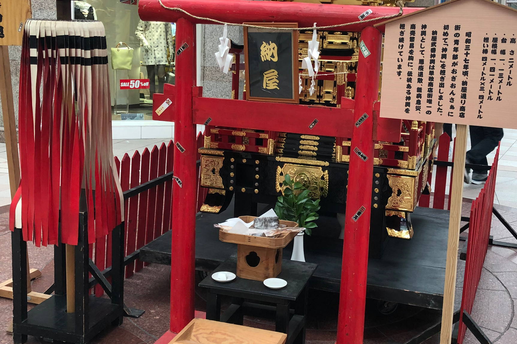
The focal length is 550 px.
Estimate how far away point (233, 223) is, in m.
3.408
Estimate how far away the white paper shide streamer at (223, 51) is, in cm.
324.0
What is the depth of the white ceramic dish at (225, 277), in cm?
332.2
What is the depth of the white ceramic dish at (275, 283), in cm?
324.2
